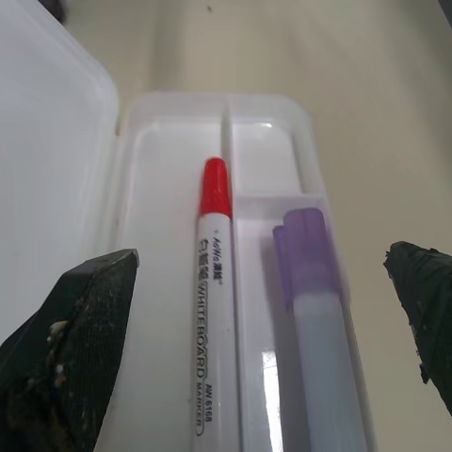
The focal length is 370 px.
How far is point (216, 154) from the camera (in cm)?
18.0
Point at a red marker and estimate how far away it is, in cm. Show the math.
Pixel: (213, 307)
Edges: (194, 305), (234, 305)
Span in pixels = 234 - 194 = 40 px
Physical span: about 1.4 cm
Distance from the camera = focal length * physical span / span in pixels = 370 * 1.4 / 40 = 12.9 cm
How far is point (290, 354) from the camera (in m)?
0.133
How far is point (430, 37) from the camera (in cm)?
25.3
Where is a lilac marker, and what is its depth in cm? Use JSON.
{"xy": [315, 320], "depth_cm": 11.7}
